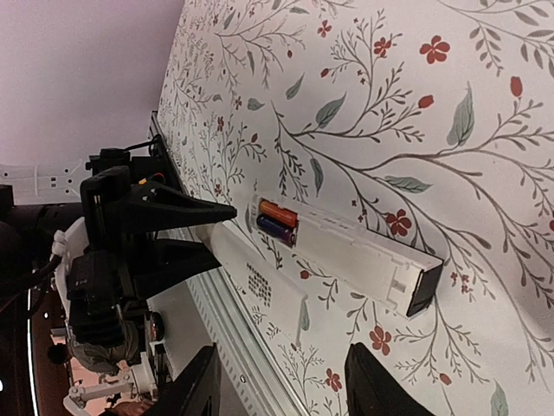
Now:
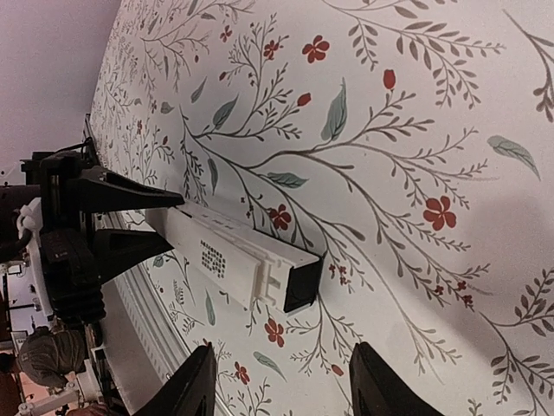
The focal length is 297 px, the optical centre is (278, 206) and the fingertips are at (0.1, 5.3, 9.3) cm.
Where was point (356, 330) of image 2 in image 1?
[472, 339]
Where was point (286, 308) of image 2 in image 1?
[408, 313]
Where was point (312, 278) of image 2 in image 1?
[432, 285]
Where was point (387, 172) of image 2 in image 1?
[516, 180]
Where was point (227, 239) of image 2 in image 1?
[342, 239]
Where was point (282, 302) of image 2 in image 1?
[406, 306]
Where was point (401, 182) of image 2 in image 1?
[529, 191]
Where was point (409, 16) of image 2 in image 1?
[530, 22]
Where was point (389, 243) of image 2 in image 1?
[515, 252]
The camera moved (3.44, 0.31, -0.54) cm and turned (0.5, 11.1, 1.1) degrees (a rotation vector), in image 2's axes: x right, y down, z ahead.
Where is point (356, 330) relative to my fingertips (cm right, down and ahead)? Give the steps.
In image 1: (472, 339)
Lens distortion: too large to triangulate
Depth by eye ≈ 13.6 cm
Right of the camera ≈ 3.9 cm
Down from the camera ≈ 6.2 cm
Offset = (right, down, depth) - fingertips = (3.9, 6.2, 13.6) - (0.1, 5.3, 9.3) = (3.8, 0.9, 4.3) cm
Is that point where the fingertips would close? no
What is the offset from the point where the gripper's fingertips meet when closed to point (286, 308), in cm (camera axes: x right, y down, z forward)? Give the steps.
In image 1: (408, 313)
Lens distortion: too large to triangulate
Depth by eye ≈ 13.8 cm
Right of the camera ≈ 0.4 cm
Down from the camera ≈ 5.0 cm
Offset = (right, down, depth) - fingertips = (0.4, 5.0, 13.8) - (0.1, 5.3, 9.3) = (0.3, -0.3, 4.5) cm
Is that point where the fingertips would close? no
